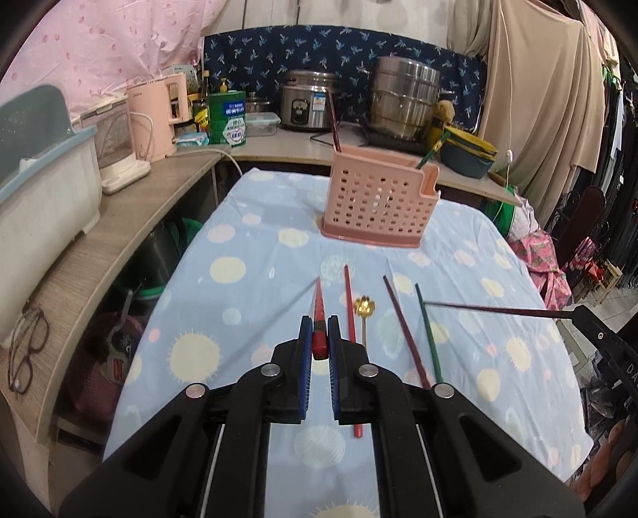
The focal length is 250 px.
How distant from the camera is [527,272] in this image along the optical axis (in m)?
0.420

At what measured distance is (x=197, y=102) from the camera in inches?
30.57

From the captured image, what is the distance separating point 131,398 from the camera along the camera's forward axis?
0.575 feet

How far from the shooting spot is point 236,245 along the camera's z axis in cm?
36.7

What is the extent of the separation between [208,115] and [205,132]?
0.312 ft

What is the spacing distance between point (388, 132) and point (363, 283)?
71.4 centimetres

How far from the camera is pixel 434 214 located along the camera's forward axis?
0.535 m

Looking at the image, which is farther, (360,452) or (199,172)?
(199,172)

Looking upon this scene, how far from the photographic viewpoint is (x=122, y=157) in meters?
0.418

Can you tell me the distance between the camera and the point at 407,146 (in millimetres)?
812

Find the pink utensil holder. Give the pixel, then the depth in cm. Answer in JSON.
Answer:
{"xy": [381, 199], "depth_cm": 36.4}

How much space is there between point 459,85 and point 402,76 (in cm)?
50.7

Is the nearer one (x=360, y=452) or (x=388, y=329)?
(x=360, y=452)

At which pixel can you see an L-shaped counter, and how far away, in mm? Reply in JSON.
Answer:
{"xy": [120, 223], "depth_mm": 322}

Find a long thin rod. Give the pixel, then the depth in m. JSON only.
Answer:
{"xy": [487, 309], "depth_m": 0.326}

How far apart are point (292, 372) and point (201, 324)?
9.15 inches

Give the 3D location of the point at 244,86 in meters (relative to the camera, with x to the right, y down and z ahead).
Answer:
(-0.389, -0.883, 0.991)

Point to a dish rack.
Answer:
[44, 179]

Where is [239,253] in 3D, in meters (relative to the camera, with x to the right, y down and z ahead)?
(-0.120, -0.007, 0.356)

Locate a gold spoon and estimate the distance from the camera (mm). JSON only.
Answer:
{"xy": [364, 308], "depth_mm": 302}

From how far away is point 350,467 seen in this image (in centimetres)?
16.7

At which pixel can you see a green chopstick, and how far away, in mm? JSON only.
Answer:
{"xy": [428, 331], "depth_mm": 292}

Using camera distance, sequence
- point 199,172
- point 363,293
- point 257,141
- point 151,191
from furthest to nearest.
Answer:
point 257,141
point 199,172
point 151,191
point 363,293
